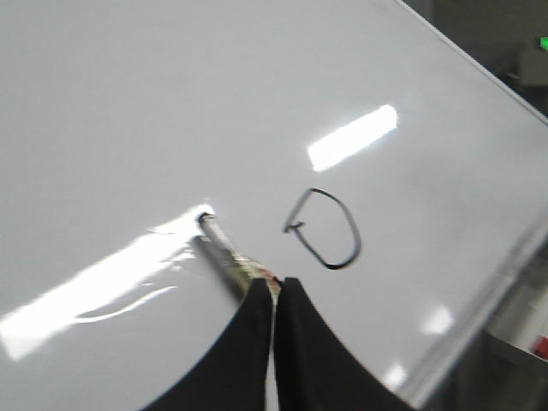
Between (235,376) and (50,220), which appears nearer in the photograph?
(235,376)

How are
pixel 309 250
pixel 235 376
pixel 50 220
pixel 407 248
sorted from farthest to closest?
pixel 407 248
pixel 309 250
pixel 50 220
pixel 235 376

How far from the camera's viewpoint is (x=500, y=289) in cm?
41.2

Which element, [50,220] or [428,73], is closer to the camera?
[50,220]

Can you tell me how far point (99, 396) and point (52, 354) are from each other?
1.41 inches

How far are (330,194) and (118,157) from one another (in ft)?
0.637

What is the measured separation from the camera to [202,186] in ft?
1.160

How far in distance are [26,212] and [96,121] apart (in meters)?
0.101

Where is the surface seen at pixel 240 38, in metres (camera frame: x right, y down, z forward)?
(-0.041, -0.180, 0.510)

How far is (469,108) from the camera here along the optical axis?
2.126 ft

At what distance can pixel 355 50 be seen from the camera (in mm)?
618

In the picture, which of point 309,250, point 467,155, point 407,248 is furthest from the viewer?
point 467,155

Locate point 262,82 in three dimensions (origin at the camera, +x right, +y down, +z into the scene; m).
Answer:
(-0.014, -0.119, 0.477)

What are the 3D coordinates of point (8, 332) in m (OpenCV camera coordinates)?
(-0.148, 0.080, 0.236)

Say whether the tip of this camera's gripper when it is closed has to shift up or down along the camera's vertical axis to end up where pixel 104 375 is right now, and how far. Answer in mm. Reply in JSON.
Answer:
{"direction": "down", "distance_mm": 73}

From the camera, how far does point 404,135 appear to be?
1.734 ft

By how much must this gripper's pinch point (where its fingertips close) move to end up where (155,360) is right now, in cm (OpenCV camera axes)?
(-7.1, 7.1, 14.0)

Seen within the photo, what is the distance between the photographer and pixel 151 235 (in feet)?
1.005

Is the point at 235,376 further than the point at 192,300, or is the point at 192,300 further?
the point at 192,300

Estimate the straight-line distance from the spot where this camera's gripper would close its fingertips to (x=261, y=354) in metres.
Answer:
0.040

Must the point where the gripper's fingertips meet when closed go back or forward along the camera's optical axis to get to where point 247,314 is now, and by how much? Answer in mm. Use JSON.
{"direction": "back", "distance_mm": 26}

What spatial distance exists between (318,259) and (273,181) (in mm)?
84

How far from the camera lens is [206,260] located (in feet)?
1.020

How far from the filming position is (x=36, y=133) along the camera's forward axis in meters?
0.321

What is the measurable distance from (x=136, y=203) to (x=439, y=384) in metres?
0.263

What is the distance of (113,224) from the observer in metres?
0.300

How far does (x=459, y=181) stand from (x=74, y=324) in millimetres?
438
